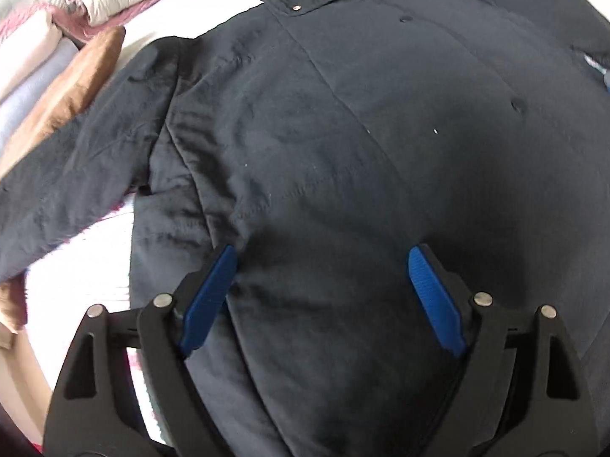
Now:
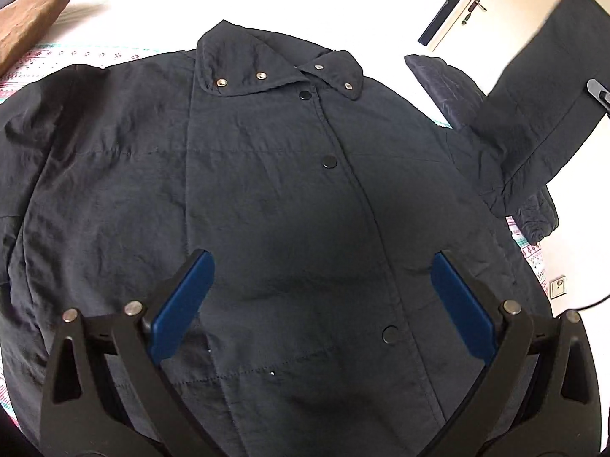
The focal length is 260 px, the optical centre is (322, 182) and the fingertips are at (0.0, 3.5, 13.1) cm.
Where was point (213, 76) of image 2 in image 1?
[288, 6]
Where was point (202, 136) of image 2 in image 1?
[302, 31]
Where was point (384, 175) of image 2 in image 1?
[453, 18]
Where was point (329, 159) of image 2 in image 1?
[405, 17]
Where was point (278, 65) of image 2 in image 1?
out of view
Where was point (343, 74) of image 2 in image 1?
out of view
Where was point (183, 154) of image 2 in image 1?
[294, 41]
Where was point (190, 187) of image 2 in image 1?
[311, 50]
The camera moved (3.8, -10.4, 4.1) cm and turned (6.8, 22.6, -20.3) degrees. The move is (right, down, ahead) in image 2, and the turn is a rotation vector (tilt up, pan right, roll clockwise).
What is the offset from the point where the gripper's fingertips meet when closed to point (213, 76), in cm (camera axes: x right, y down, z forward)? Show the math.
Same point in image 1: (288, 6)
Lens distortion: too large to triangulate
Depth ~ 24.2 cm
Right of the camera ~ -11.5 cm
Down from the camera ~ -11.2 cm
From the fingertips = (right, down, depth) - fingertips = (-11.5, -11.2, 24.2) - (0.0, 3.5, 13.1) = (-11.5, -14.7, 11.1) cm
Is that point where the fingertips would close? no
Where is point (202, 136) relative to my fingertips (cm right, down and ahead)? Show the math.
Same point in image 1: (302, 31)
Lens distortion: too large to triangulate
Depth ~ 20.0 cm
Right of the camera ~ -10.1 cm
Down from the camera ~ -3.9 cm
From the fingertips = (right, down, depth) - fingertips = (-10.1, -3.9, 20.0) - (0.0, 3.5, 13.1) = (-10.1, -7.4, 6.9) cm
Is that point where the fingertips would close? no
